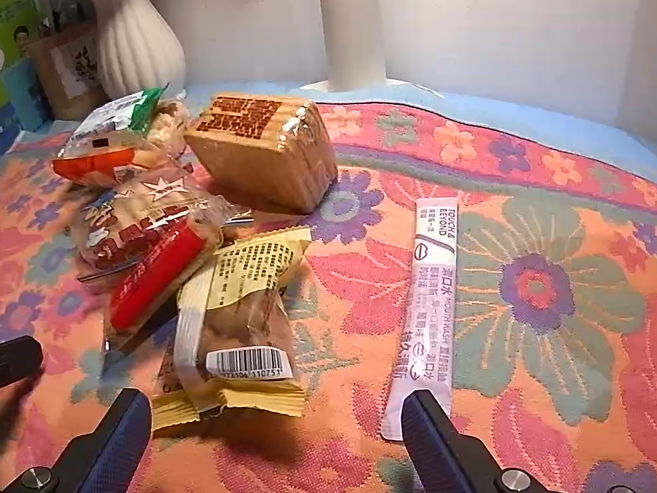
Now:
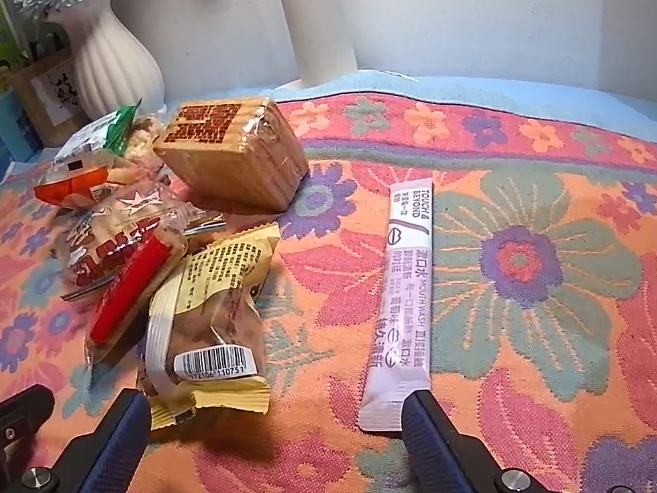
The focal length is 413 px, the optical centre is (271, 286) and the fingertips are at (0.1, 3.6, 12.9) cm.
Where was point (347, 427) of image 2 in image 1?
[369, 435]
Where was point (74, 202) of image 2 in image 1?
[94, 180]
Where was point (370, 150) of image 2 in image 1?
[398, 162]
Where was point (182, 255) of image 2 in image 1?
[215, 249]
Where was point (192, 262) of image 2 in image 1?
[224, 258]
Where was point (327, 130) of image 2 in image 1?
[358, 138]
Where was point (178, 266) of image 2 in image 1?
[209, 260]
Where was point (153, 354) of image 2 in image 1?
[183, 349]
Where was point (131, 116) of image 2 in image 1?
[156, 98]
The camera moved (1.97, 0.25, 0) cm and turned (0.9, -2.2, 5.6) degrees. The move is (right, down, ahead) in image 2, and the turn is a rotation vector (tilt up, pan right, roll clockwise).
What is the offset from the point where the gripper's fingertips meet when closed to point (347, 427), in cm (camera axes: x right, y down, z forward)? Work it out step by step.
Same point in image 1: (369, 435)
Lens distortion: too large to triangulate
Depth by eye: about 13.9 cm
Right of the camera: about 2.7 cm
Down from the camera: about 5.0 cm
Offset = (right, down, depth) - fingertips = (2.7, 5.0, 13.9) - (0.1, 3.6, 12.9) = (2.6, 1.4, 1.0) cm
Is that point where the fingertips would close? maybe
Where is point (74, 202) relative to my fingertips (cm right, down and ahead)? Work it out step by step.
Same point in image 1: (94, 180)
Lens distortion: too large to triangulate
Depth by eye: about 23.6 cm
Right of the camera: about -12.4 cm
Down from the camera: about -5.3 cm
Offset = (right, down, depth) - fingertips = (-12.4, -5.3, 23.6) - (0.1, 3.6, 12.9) = (-12.5, -8.9, 10.7) cm
Is that point where the fingertips would close? no
